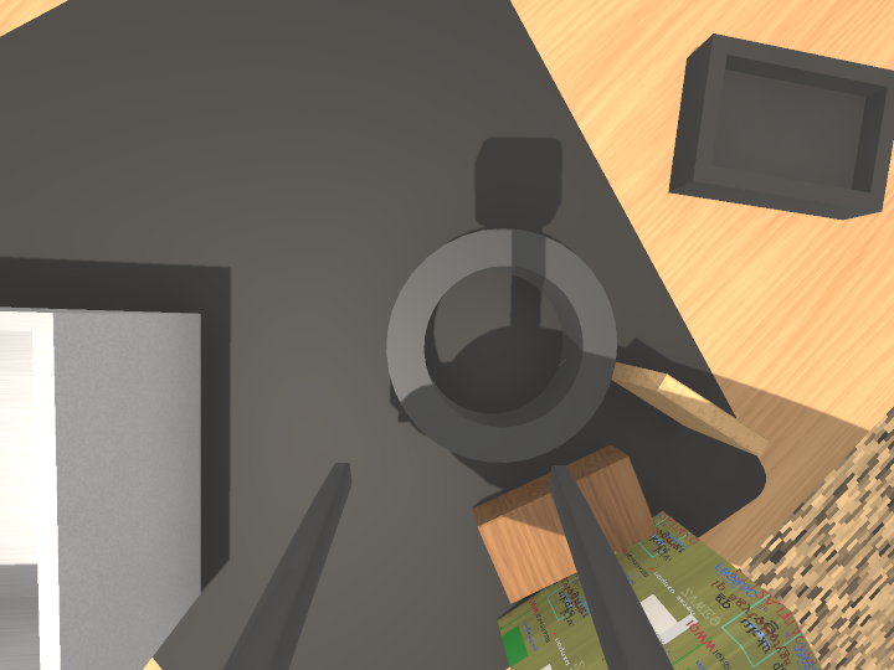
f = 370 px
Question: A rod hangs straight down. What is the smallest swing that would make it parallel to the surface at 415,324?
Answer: 90 degrees

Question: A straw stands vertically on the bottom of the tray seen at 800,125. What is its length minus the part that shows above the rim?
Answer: 9 mm

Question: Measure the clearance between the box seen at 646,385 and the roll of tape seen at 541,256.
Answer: 9 mm

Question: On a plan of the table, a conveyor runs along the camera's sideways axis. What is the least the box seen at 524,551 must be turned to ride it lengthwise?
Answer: 23 degrees

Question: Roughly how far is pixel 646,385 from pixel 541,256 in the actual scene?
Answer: 75 mm

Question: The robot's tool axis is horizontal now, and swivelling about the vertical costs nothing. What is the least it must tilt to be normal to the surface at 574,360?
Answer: 0 degrees

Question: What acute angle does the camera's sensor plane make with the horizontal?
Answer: 6 degrees

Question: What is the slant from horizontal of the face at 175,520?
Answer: 90 degrees

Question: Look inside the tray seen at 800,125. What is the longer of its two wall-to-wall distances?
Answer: 92 mm

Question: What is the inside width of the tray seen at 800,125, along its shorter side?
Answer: 55 mm

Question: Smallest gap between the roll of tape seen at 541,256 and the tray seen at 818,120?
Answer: 72 mm

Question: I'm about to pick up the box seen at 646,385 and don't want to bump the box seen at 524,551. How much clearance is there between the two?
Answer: 31 mm

